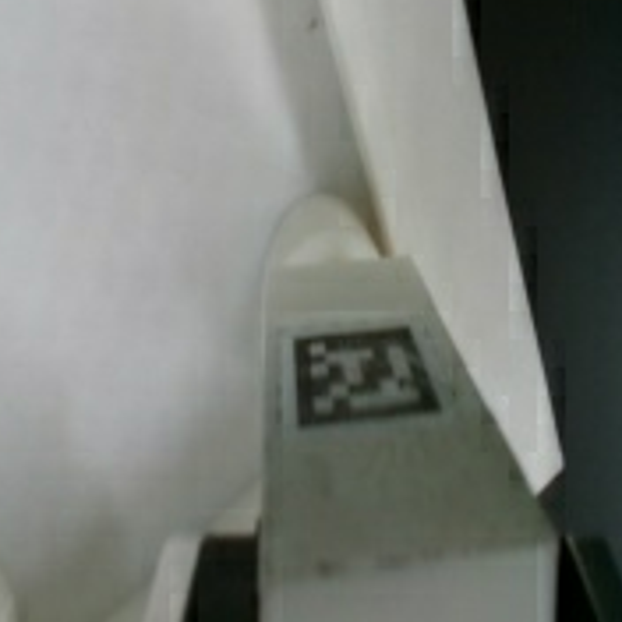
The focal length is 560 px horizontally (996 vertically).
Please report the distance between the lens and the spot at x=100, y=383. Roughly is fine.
150 mm
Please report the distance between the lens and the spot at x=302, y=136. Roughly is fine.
142 mm
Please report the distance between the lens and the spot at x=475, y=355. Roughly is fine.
131 mm
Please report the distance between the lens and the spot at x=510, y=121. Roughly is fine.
150 mm
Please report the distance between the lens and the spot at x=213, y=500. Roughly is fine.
158 mm
